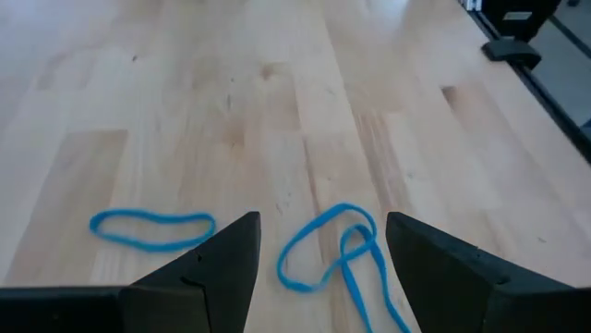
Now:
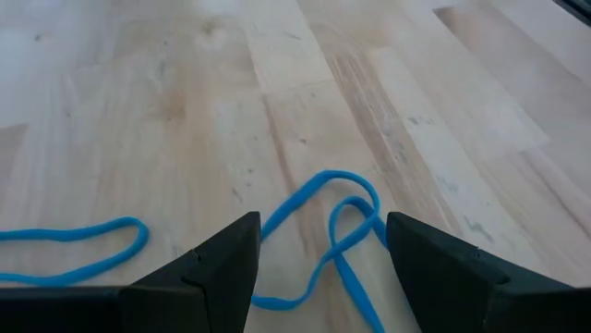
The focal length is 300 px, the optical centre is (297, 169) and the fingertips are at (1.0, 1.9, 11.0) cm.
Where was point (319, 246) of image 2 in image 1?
[332, 254]
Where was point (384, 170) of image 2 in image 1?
[383, 208]
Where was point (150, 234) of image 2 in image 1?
[216, 228]
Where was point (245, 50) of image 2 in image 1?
[293, 97]
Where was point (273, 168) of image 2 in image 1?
[306, 195]
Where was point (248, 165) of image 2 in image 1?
[288, 189]
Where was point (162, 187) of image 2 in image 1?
[226, 195]
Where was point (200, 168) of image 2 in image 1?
[254, 186]
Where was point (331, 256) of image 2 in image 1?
[339, 263]
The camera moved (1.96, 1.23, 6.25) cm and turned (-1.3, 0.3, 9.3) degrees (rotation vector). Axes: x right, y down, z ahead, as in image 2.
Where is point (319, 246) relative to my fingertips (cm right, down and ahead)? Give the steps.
Same point in image 1: (332, 254)
Lens distortion: small
Corrected for the turn = (332, 254) rotated by (1.3, -0.3, -9.3) degrees = (343, 240)
Shift in x = 343 - 319 = 24 px
Pixels from centre = 343 - 297 = 46 px
Depth = (focal length × move right - pixels from centre × move ahead) / shift = (300 × 1.96 - 46 × 6.25) / 24 = (588 - 287.5) / 24 = 300.5 / 24 = 12.5 cm
Right of the camera = (x - centre x) × depth / focal length = (319 - 297) × 12.5 / 300 = 0.9 cm
Down from the camera = (y - centre y) × depth / focal length = (246 - 169) × 12.5 / 300 = 3.2 cm
Offset = (right, down, depth) - fingertips = (0.9, 3.2, 12.5) - (1.0, 1.9, 11.0) = (-0.1, 1.3, 1.5) cm
Between the fingers? maybe
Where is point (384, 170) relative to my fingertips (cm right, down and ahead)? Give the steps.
Same point in image 1: (383, 208)
Lens distortion: small
Corrected for the turn = (383, 208) rotated by (1.3, -0.3, -9.3) degrees = (386, 187)
Shift in y = 187 - 170 = 17 px
Pixels from centre = 187 - 169 = 18 px
Depth = (focal length × move down - pixels from centre × move ahead) / shift = (300 × 1.23 - 18 × 6.25) / 17 = (369 - 112.5) / 17 = 256.5 / 17 = 15.1 cm
Right of the camera = (x - centre x) × depth / focal length = (384 - 297) × 15.1 / 300 = 4.4 cm
Down from the camera = (y - centre y) × depth / focal length = (170 - 169) × 15.1 / 300 = 0.1 cm
Offset = (right, down, depth) - fingertips = (4.4, 0.1, 15.1) - (1.0, 1.9, 11.0) = (3.4, -1.8, 4.1) cm
Between the fingers? no
